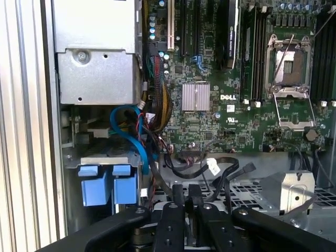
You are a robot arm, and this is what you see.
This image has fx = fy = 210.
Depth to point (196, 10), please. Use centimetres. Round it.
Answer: 31
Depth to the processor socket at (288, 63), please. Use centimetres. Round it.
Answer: 33
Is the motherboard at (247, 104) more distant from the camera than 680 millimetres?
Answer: no
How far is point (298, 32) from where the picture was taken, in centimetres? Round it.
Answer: 33
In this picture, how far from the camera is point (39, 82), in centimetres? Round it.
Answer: 33
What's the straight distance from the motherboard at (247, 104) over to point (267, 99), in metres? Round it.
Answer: 0.04
